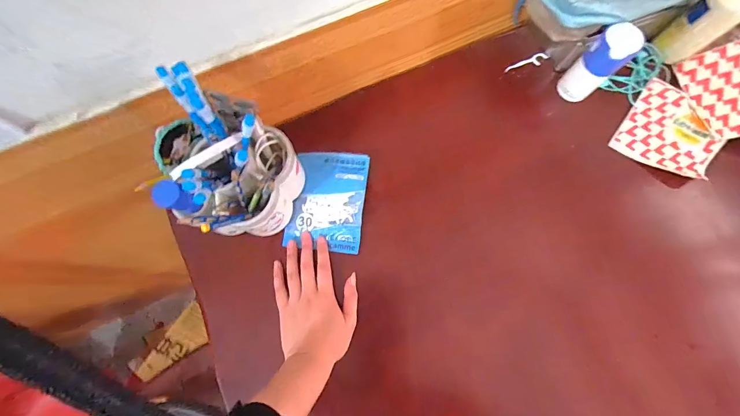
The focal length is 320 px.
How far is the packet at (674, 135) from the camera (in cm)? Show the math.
Opposite edges: (628, 111), (716, 155)
True size ≈ 14.8 cm
Size in the image = √((716 - 628)² + (155 - 111)²) = 98 px
Distance = focal length × true size / size in the image = 320 × 14.8 / 98 = 48.3 cm
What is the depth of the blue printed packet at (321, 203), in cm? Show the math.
Opposite edges: (342, 152), (330, 251)
True size ≈ 14.6 cm
Size in the image = √((342 - 330)² + (251 - 152)²) = 100 px
Distance = focal length × true size / size in the image = 320 × 14.6 / 100 = 46.7 cm
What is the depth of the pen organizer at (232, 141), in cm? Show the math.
Opposite edges: (184, 61), (185, 225)
True size ≈ 19.4 cm
Size in the image = √((185 - 184)² + (225 - 61)²) = 164 px
Distance = focal length × true size / size in the image = 320 × 19.4 / 164 = 37.9 cm
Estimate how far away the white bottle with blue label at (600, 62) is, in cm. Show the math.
Opposite edges: (561, 97), (637, 27)
True size ≈ 14.7 cm
Size in the image = √((637 - 561)² + (97 - 27)²) = 103 px
Distance = focal length × true size / size in the image = 320 × 14.7 / 103 = 45.7 cm
